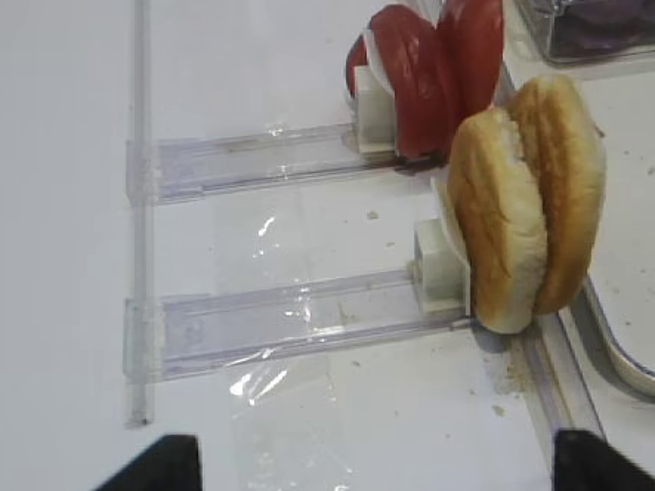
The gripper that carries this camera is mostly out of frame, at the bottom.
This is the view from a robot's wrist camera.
The off-center distance of the pale bun halves at (527, 201) from the gripper centerline is 0.055 m to the right.
The camera depth at the pale bun halves at (527, 201) is 0.254 m.
